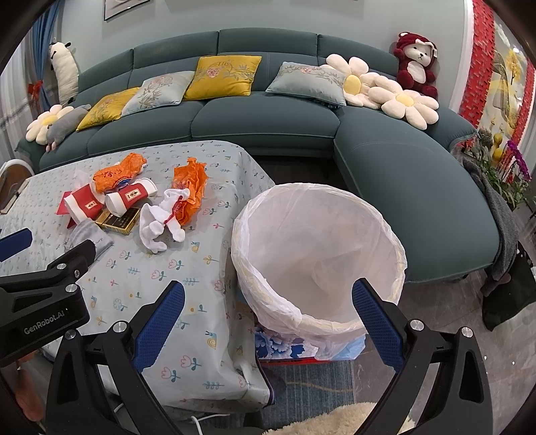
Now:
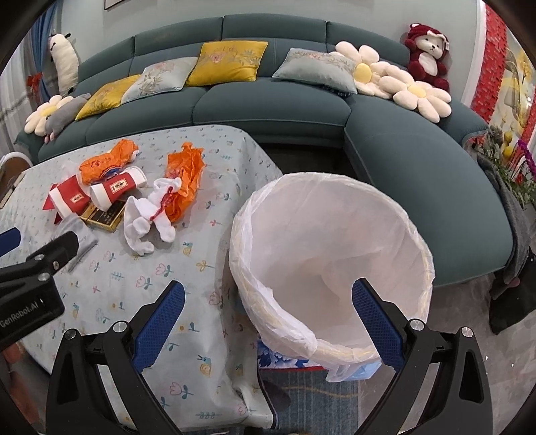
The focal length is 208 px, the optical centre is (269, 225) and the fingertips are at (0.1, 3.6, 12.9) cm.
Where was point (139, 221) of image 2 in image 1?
[154, 224]
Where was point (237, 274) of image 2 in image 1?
[237, 263]
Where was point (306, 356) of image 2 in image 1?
[293, 327]
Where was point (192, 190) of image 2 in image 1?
[198, 199]
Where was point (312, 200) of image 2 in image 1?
[300, 206]
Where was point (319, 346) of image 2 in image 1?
[303, 318]
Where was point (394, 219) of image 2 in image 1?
[371, 220]
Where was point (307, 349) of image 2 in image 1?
[293, 320]
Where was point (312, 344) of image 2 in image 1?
[297, 316]
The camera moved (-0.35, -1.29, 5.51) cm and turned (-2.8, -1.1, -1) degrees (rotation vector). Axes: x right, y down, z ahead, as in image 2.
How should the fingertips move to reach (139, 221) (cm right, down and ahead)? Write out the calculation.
Match in image 1: (154, 224)
Lens distortion: too large to triangulate
Depth by eye ≈ 21.5 cm
Right of the camera ≈ -15.7 cm
Down from the camera ≈ -0.5 cm
Offset = (right, down, depth) - fingertips = (-15.7, -0.5, 21.5) - (0.1, 3.6, 12.9) = (-15.8, -4.1, 8.6) cm
Between the fingers? no
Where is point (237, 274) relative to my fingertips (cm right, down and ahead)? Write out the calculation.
Match in image 1: (237, 263)
Lens distortion: small
Without the rotation = (237, 263) rotated by (2.8, 1.1, 1) degrees = (241, 252)
Shift in y = 252 - 274 = -22 px
Pixels from centre = 252 - 225 = 27 px
Depth = (focal length * move down - pixels from centre * move ahead) / shift = (208 * (-1.29) - 27 * 5.51) / (-22) = (-268.32 - 148.77) / (-22) = -417.09 / (-22) = 19.0 cm
Right of the camera ≈ -3.1 cm
Down from the camera ≈ 4.7 cm
Offset = (right, down, depth) - fingertips = (-3.1, 4.7, 19.0) - (0.1, 3.6, 12.9) = (-3.2, 1.1, 6.1) cm
Between the fingers? no
